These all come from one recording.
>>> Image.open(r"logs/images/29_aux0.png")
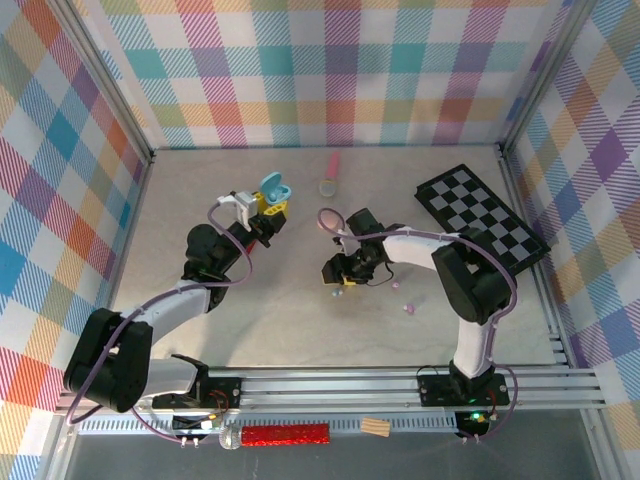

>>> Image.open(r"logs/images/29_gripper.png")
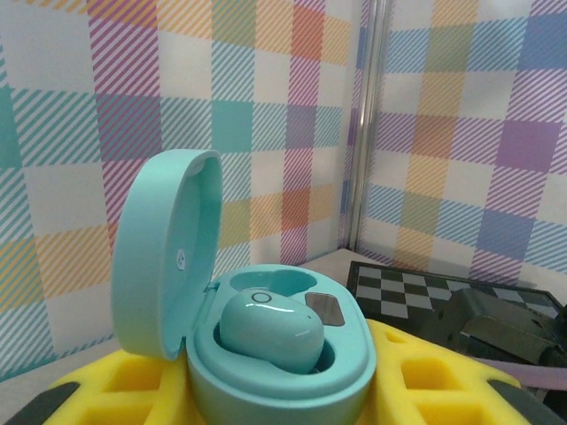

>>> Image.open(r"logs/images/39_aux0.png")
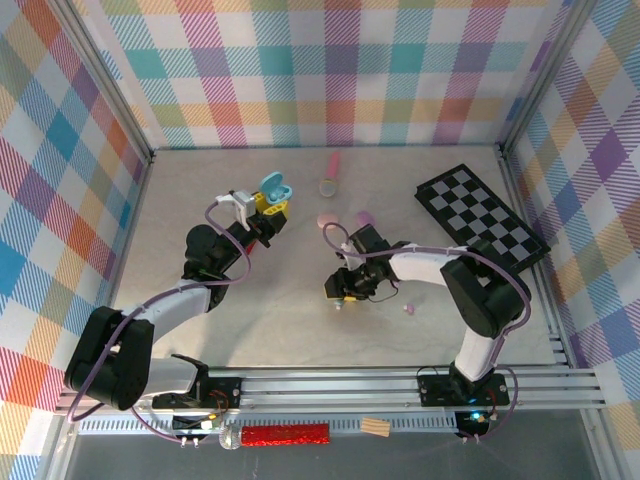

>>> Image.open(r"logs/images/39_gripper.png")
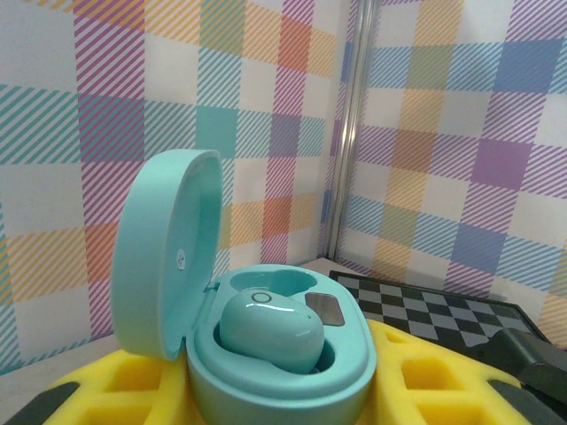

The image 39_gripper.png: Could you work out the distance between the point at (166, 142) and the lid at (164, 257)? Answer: Approx. 519 mm
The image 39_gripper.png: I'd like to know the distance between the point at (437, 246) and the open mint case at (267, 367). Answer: Approx. 795 mm
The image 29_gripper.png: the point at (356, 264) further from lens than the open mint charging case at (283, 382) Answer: Yes
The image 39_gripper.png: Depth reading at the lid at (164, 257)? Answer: Approx. 54 mm
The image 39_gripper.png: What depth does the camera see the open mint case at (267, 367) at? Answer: Approx. 60 mm
